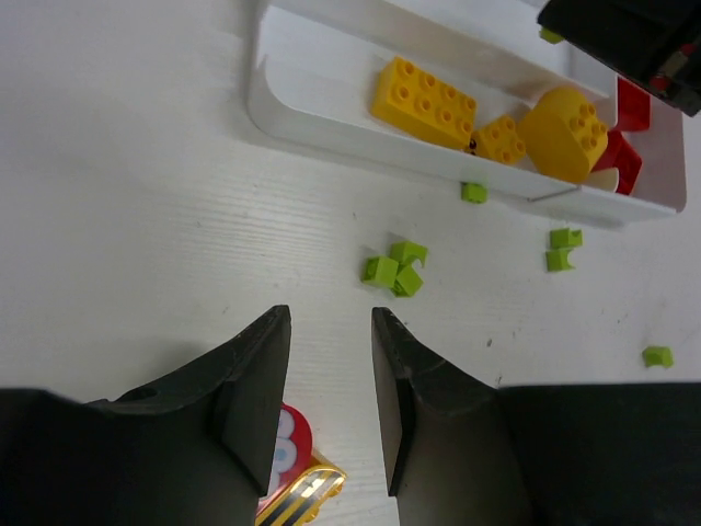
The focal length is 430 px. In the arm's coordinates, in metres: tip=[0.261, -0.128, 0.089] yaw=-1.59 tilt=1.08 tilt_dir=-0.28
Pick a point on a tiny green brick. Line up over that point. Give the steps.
Tiny green brick: pixel (380, 269)
Spot straight below the gripper: (269, 319)
Gap right in the picture ≈ 0.058 m
Gap up in the picture ≈ 0.028 m
Picture right, in the arm's axes = (cos(yaw), sin(yaw)) = (cos(-1.59), sin(-1.59)) = (-0.019, -1.000)
Picture up, in the arm's axes = (-sin(yaw), cos(yaw)) = (1.000, -0.019)
Move = gap right × picture right + gap up × picture up = 0.058 × (-0.019, -1.000) + 0.028 × (1.000, -0.019) = (0.027, -0.059) m
Goal = tip + move = (0.261, -0.128) + (0.027, -0.059) = (0.288, -0.187) m
Distance to move = √(0.027² + (-0.059)²) = 0.065 m
Lined up before the move (within 0.02 m)? 0.065 ≥ 0.02, so no
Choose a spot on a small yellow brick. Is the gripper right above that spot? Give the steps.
Small yellow brick: pixel (420, 104)
Spot straight below the gripper: (269, 319)
Gap right in the picture ≈ 0.079 m
Gap up in the picture ≈ 0.125 m
Picture right, in the arm's axes = (cos(yaw), sin(yaw)) = (cos(-1.59), sin(-1.59)) = (-0.019, -1.000)
Picture up, in the arm's axes = (-sin(yaw), cos(yaw)) = (1.000, -0.019)
Move = gap right × picture right + gap up × picture up = 0.079 × (-0.019, -1.000) + 0.125 × (1.000, -0.019) = (0.123, -0.081) m
Goal = tip + move = (0.261, -0.128) + (0.123, -0.081) = (0.384, -0.209) m
Distance to move = √(0.123² + (-0.081)²) = 0.147 m
Lined up (within 0.02 m)? 0.147 ≥ 0.02, so no
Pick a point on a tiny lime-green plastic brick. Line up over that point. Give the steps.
Tiny lime-green plastic brick: pixel (655, 355)
Spot straight below the gripper: (269, 319)
Gap right in the picture ≈ 0.342 m
Gap up in the picture ≈ -0.031 m
Picture right, in the arm's axes = (cos(yaw), sin(yaw)) = (cos(-1.59), sin(-1.59)) = (-0.019, -1.000)
Picture up, in the arm's axes = (-sin(yaw), cos(yaw)) = (1.000, -0.019)
Move = gap right × picture right + gap up × picture up = 0.342 × (-0.019, -1.000) + (-0.031) × (1.000, -0.019) = (-0.037, -0.341) m
Goal = tip + move = (0.261, -0.128) + (-0.037, -0.341) = (0.224, -0.469) m
Distance to move = √((-0.037)² + (-0.341)²) = 0.343 m
Lined up before the move (within 0.02 m)? 0.343 ≥ 0.02, so no
